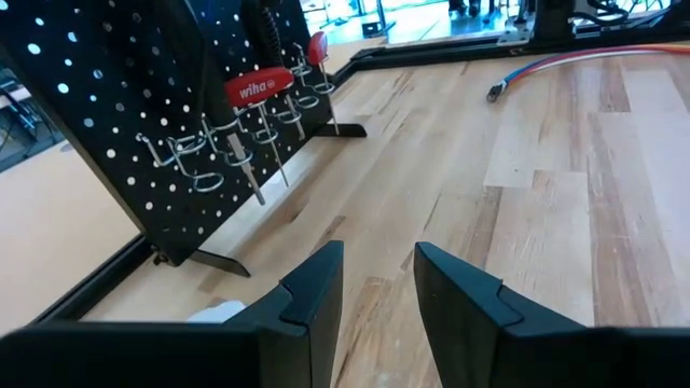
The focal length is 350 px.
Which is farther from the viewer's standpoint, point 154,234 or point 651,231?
point 154,234

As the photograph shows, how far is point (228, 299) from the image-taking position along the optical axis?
0.305m

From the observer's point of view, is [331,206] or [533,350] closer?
[533,350]

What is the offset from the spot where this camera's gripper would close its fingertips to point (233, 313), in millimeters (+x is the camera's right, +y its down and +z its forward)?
(-102, 72, 168)

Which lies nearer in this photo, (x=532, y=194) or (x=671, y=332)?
(x=671, y=332)

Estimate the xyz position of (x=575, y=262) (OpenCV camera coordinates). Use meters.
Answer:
(0.163, 0.046, 0.249)

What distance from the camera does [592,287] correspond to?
231 mm

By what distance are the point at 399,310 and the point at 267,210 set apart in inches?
8.26

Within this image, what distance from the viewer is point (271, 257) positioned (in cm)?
33.6

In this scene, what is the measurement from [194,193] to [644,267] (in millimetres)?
363

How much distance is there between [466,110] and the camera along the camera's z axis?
48.2 cm

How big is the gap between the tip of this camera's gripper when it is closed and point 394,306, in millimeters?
161

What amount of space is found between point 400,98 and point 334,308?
53.7cm

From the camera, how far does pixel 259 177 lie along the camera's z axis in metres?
0.398

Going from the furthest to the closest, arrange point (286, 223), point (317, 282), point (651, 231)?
point (286, 223) → point (651, 231) → point (317, 282)

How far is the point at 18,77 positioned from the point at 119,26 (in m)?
0.076

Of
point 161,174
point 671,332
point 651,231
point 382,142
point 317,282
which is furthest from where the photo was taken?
point 382,142

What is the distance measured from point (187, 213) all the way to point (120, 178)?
6.7 cm

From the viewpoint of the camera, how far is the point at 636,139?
34.2 cm

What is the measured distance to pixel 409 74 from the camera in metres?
0.663

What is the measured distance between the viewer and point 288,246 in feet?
1.127

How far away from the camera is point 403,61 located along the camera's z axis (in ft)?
2.315

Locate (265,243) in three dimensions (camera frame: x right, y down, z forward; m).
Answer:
(-0.084, 0.045, 0.355)

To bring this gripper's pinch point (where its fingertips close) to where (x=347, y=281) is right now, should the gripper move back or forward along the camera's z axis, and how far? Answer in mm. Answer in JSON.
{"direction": "forward", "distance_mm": 178}

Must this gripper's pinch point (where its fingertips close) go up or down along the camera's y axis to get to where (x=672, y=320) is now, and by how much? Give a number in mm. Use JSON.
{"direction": "down", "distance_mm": 52}

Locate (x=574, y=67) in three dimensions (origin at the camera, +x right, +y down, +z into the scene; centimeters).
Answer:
(33.3, -19.4, 50.9)

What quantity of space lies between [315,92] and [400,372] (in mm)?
332
